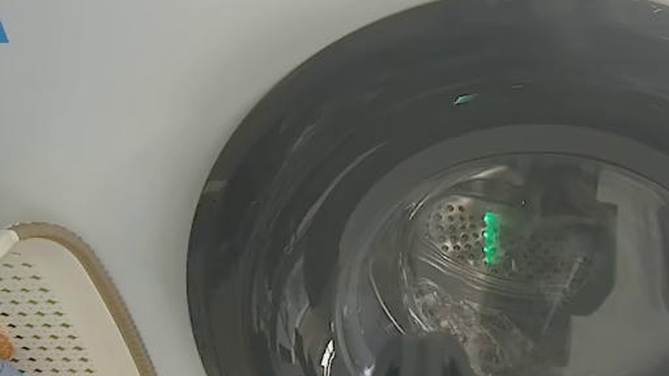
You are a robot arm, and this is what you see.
(1) Estimate the distance between the camera and the spot at [567, 169].
Solution: Roughly 40.3 centimetres.
(2) Any idea how far the spot at [575, 204] is from the spot at [173, 366]?
Solution: approx 34.6 centimetres
(3) Distance of the spot at [162, 324] relative to the spot at [348, 43]?
Solution: About 29.3 centimetres.
(4) what's the gap in depth from the spot at [575, 204] to the spot at [135, 355]
Solution: Something like 11.9 centimetres.
(5) When you look at this picture and think about how far things are from the camera, which would you say is nearer, the spot at [162, 324] or the spot at [348, 43]?
Solution: The spot at [348, 43] is closer to the camera.
(6) depth from camera for the spot at [644, 169]
Solution: Around 36.0 centimetres.
(7) Estimate the camera's range to the spot at [173, 366].
Solution: I'd estimate 54.5 centimetres.
(8) The spot at [135, 355] to the spot at [567, 169], how far?
Solution: It's about 36.8 centimetres.
